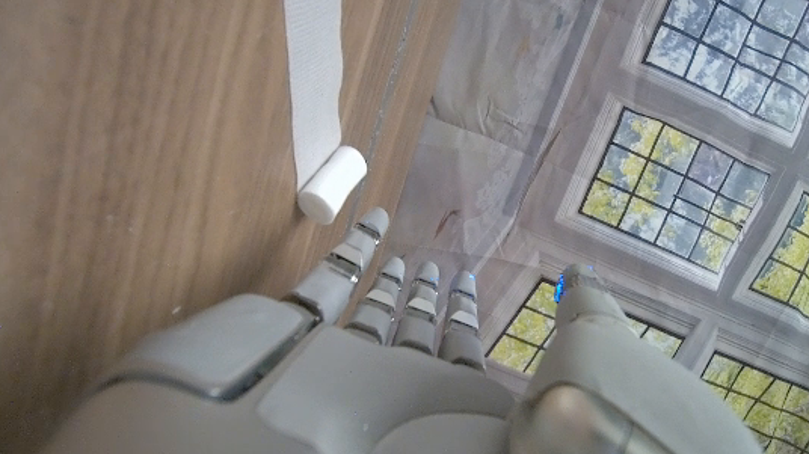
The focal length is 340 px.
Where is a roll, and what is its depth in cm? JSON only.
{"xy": [331, 181], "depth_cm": 20.4}
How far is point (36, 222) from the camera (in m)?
0.08
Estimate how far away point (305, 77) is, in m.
0.17
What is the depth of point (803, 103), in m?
0.53
